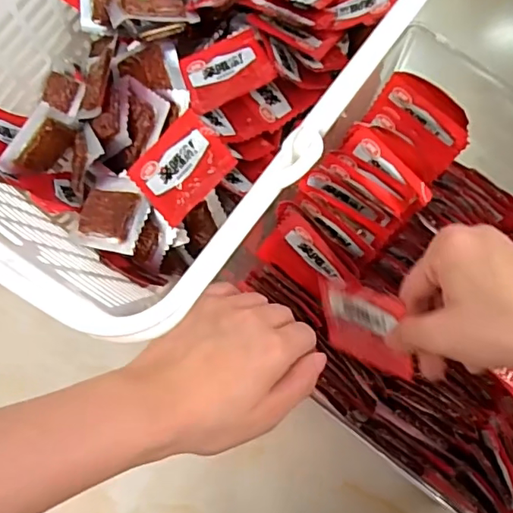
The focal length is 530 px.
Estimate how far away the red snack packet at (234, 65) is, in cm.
43.8
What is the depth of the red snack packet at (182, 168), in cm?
39.8
